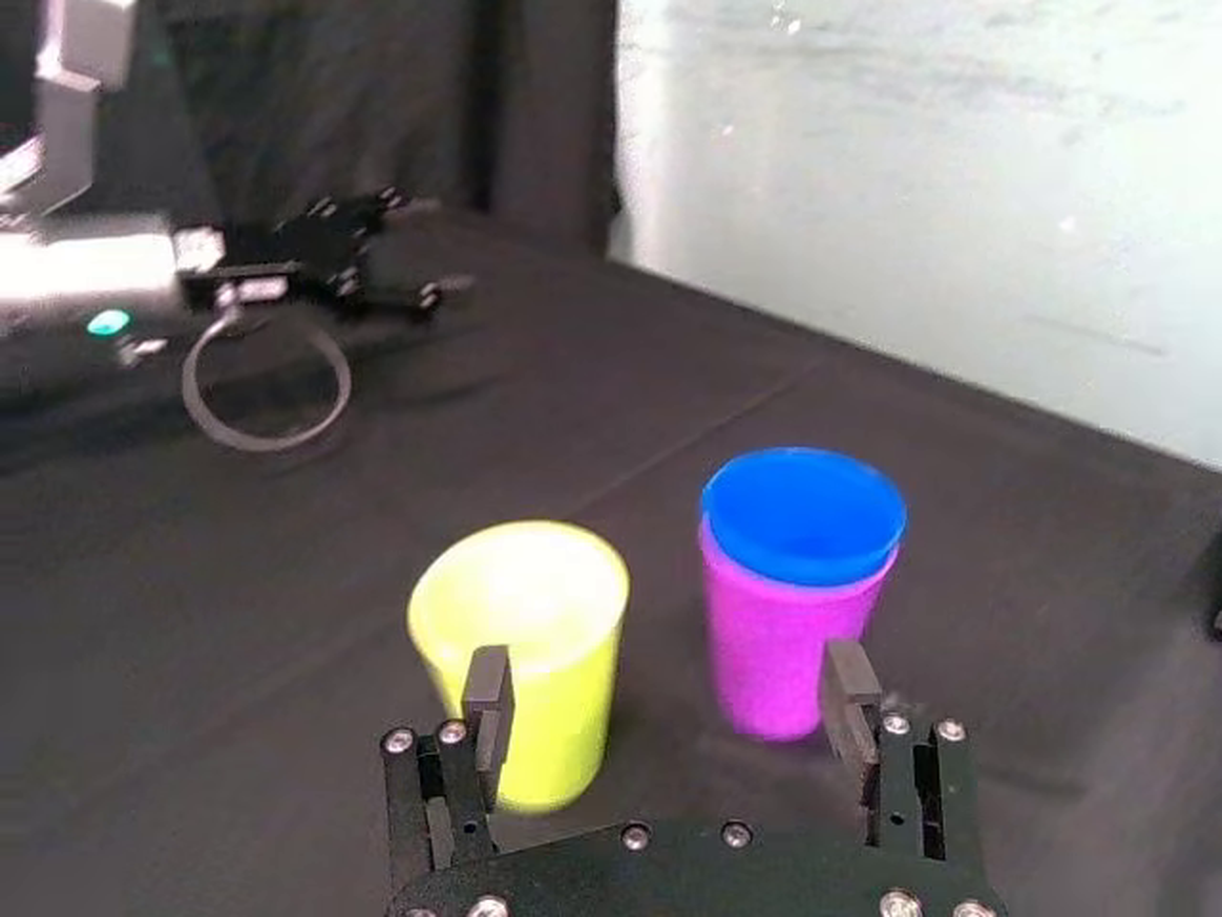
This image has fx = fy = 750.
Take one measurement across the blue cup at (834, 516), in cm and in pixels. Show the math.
Actual size ~ 6.3 cm
Opposite edges: (705, 516), (905, 516)
Apparent size = 905 - 705 = 200 px
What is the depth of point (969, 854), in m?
0.132
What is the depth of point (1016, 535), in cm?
37.4
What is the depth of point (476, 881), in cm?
11.7
